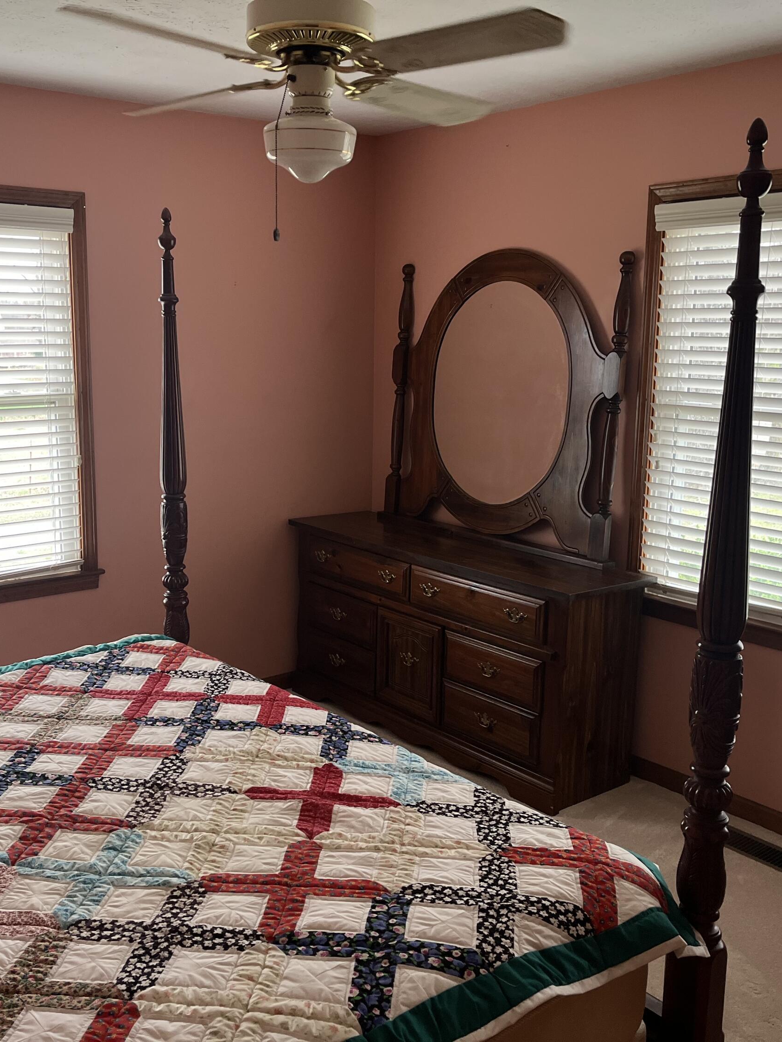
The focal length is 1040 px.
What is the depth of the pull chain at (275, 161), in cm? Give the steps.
Edge pixels: (287, 78), (277, 241)
Physical span ~ 31.4 cm
Apparent span = sqrt((287 - 277)**2 + (241 - 78)**2) = 163 px
Distance from the camera = focal length * physical span / apparent span = 1040 * 31.4 / 163 = 200.3 cm
